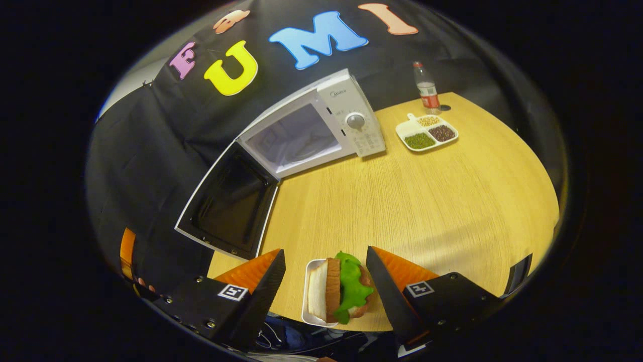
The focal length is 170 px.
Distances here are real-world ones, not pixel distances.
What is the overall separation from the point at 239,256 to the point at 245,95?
75.8 centimetres

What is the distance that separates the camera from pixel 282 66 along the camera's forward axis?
49.7 centimetres

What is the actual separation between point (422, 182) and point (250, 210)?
1.461ft

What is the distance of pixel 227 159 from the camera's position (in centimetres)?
39.4

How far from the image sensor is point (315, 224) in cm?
37.3

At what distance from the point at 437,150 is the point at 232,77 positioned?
0.894 meters

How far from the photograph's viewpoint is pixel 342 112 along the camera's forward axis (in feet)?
1.091

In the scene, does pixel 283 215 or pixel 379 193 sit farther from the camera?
pixel 283 215

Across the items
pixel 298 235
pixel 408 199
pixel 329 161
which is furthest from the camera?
pixel 329 161

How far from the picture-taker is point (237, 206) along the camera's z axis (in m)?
0.382

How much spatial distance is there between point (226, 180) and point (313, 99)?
32.2 cm

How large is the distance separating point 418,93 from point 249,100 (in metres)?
0.789

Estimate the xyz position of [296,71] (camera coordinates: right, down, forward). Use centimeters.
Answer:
(-11.2, -54.2, 51.9)

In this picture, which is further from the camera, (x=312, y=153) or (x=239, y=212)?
(x=312, y=153)

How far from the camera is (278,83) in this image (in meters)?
0.564

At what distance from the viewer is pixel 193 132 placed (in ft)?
2.395

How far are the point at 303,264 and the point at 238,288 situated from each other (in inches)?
10.89

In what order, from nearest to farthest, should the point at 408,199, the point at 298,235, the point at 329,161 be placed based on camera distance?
the point at 408,199, the point at 298,235, the point at 329,161

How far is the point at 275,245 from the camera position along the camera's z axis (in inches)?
15.28

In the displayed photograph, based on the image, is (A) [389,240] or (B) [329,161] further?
(B) [329,161]

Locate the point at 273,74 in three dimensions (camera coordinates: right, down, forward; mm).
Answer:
(-218, -549, 526)

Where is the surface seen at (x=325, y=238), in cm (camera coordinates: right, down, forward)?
(0.5, 13.3, 33.4)

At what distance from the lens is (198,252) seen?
0.812 meters
